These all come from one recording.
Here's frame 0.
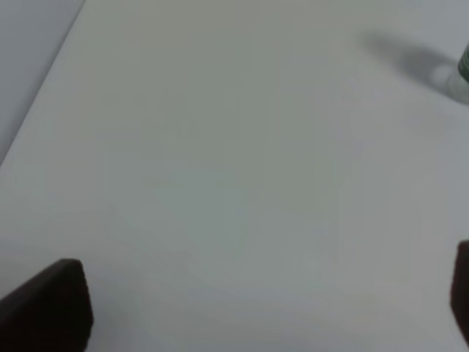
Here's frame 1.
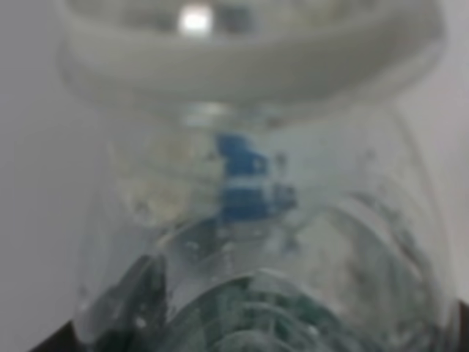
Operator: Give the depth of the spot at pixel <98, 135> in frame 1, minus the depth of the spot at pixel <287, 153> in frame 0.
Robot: -14.5 cm
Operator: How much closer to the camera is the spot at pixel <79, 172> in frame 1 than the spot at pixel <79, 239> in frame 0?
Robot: 9.6 cm
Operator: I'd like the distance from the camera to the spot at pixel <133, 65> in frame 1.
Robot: 28.3 cm
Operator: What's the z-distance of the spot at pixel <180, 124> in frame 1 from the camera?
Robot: 27.9 cm
